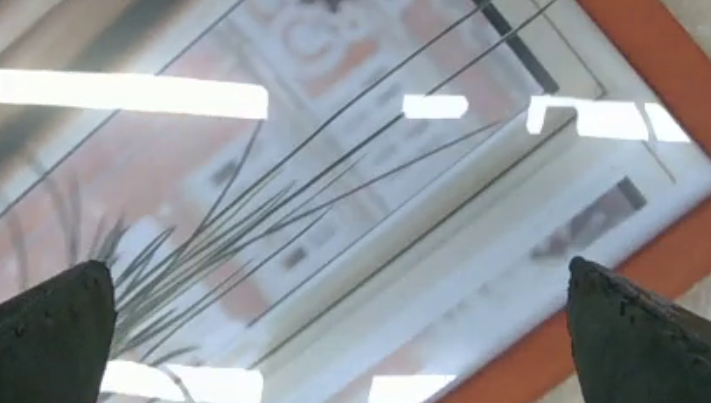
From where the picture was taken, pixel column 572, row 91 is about 10.9in away.
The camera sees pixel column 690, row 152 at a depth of 10.8in.
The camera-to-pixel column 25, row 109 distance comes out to 12.1in.
